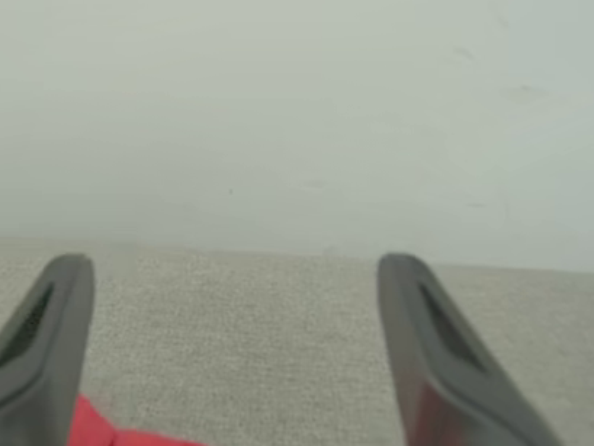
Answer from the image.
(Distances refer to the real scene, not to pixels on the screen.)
Can you estimate how far the point at column 37, row 167 is from the point at column 124, row 34? 14.5 cm
Guess how far the point at column 407, row 23 is from the lens. 55.3 cm
What's the distance between the point at column 527, row 89 and the point at column 491, row 175? 7.3 cm
distance from camera to the point at column 47, row 177? 61.0 cm
What depth would a depth sensor at the camera report for the point at column 527, row 89? 57.1 cm
Range to the point at column 462, row 64? 56.4 cm
Give me the depth of the point at column 124, row 34. 56.0 cm
